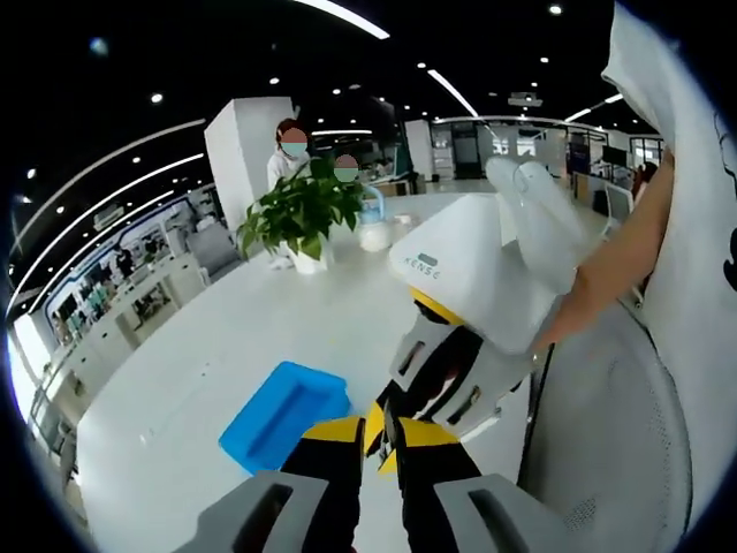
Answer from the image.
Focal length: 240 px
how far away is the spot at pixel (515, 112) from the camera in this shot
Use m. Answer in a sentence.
Seen from the camera, the spot at pixel (515, 112) lies at a depth of 3.704 metres.
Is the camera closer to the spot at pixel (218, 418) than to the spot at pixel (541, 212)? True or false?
false
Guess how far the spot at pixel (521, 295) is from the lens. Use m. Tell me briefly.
The spot at pixel (521, 295) sits 0.079 metres from the camera.
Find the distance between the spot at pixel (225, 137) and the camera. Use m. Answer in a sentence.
The z-distance from the camera to the spot at pixel (225, 137) is 2.237 metres.
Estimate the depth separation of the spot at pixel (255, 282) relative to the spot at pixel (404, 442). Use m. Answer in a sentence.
Relative to the camera, the spot at pixel (255, 282) is deeper than the spot at pixel (404, 442) by 0.708 metres.
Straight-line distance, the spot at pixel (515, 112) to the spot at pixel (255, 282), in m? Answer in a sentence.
The estimated distance from the spot at pixel (255, 282) to the spot at pixel (515, 112) is 6.233 metres.
